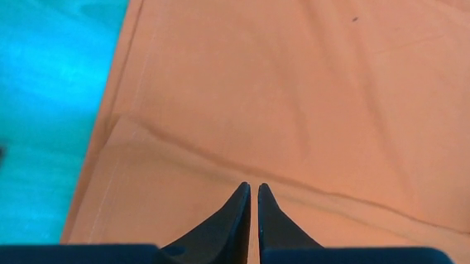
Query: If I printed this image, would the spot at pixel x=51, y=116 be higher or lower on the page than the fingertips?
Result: higher
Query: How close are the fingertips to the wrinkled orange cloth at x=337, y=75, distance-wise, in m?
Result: 0.16
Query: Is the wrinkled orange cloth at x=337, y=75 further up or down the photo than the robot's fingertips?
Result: up
